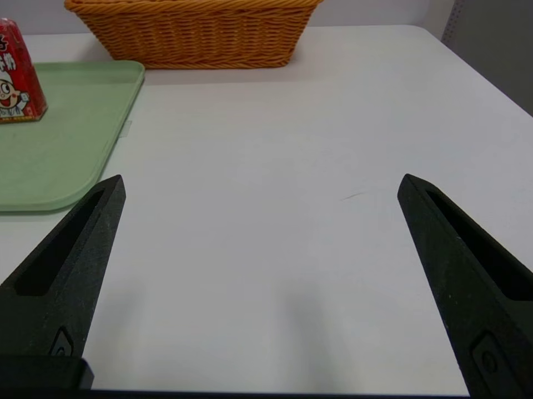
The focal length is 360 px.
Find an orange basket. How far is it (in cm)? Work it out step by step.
Location: (166, 34)
Opposite edges: (94, 34), (300, 34)
Span in the image = 300 - 94 = 206 px
Physical span ≈ 24.1 cm
Depth = focal length · physical span / span in the image = 360 · 24.1 / 206 = 42.1 cm
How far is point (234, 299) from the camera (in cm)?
21.0
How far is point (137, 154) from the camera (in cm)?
32.3
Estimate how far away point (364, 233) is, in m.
0.24
